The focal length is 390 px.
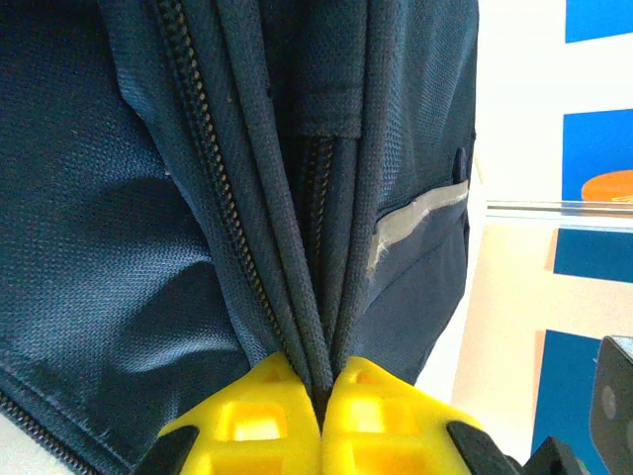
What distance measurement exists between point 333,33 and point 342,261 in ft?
0.143

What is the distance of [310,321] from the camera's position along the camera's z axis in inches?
2.99

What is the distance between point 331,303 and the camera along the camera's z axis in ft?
0.266

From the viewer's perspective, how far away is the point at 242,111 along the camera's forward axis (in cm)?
6.6

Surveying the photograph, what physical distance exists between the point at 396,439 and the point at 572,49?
1.871 ft

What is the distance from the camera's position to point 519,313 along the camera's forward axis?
2.418 feet

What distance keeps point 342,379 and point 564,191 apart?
79.6 cm

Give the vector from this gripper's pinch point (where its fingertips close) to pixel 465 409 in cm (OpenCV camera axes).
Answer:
(27.1, 28.2, 61.6)

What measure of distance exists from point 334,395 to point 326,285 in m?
0.021

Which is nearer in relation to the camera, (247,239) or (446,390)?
(247,239)

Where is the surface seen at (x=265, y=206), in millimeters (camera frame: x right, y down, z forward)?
(-10, -6, 72)

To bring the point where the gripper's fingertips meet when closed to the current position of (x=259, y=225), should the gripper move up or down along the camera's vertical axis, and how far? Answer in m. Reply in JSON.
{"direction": "up", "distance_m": 0.037}

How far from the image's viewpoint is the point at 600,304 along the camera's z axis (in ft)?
2.245

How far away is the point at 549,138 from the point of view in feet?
2.006

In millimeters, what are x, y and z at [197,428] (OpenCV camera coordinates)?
(-19, 31, 62)

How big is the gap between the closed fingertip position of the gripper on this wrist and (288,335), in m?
0.023

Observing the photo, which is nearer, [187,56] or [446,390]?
[187,56]

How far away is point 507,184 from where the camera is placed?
2.475 ft

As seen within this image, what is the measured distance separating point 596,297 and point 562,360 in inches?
5.18

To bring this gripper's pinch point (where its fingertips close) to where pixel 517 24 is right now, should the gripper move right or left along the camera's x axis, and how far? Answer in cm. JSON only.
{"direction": "right", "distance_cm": 23.8}

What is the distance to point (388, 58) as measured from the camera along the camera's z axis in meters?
0.072

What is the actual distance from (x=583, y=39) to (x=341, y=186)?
1.762 feet

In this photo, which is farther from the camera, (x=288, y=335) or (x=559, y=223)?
(x=559, y=223)

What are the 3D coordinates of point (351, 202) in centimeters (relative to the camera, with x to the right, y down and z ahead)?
(0.7, -0.7, 7.8)

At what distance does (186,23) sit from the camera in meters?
0.062
